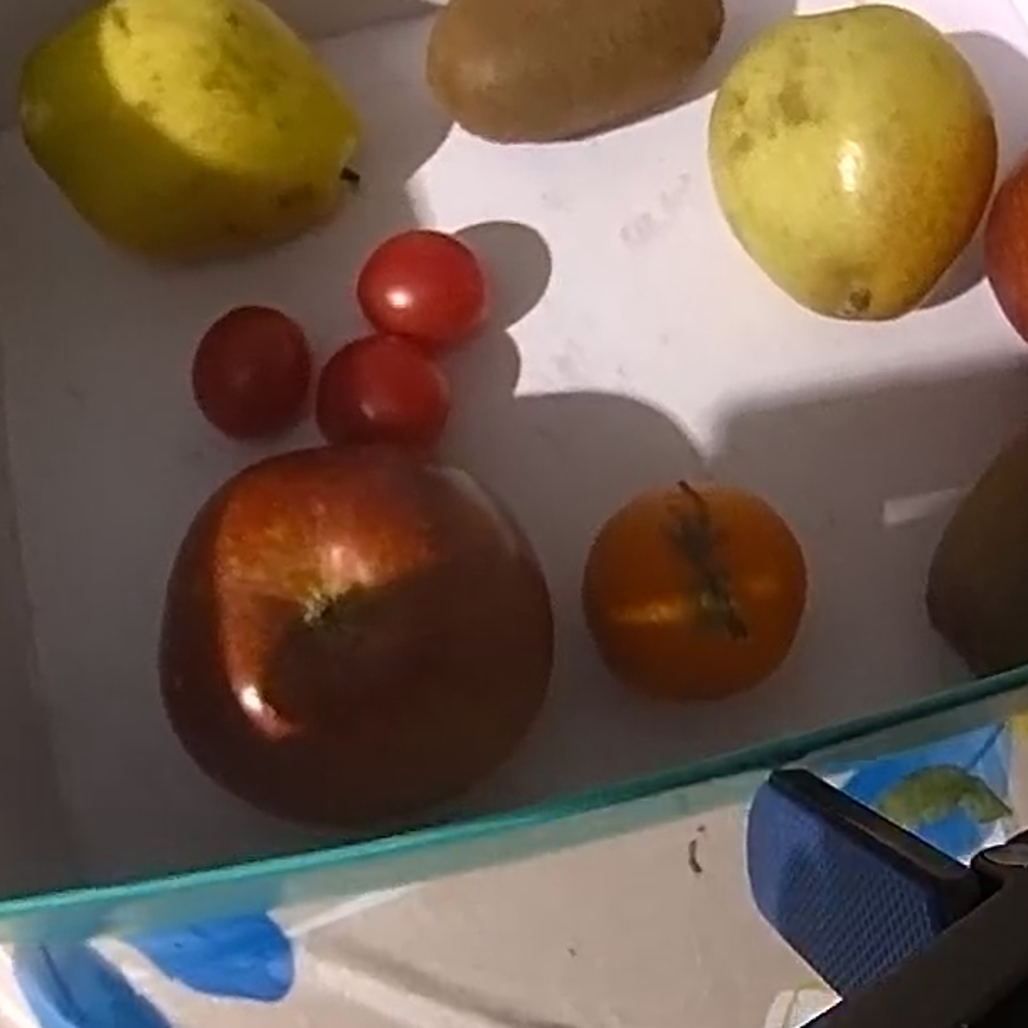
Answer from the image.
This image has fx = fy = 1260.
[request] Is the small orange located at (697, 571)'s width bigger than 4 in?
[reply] No.
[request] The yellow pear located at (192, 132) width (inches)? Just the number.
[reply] 2.4
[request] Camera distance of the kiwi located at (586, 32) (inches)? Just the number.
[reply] 10.2
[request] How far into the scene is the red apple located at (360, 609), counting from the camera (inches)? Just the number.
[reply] 7.8
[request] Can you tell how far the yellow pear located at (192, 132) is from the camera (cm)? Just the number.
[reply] 24.7
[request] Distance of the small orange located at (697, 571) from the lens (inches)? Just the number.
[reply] 8.4
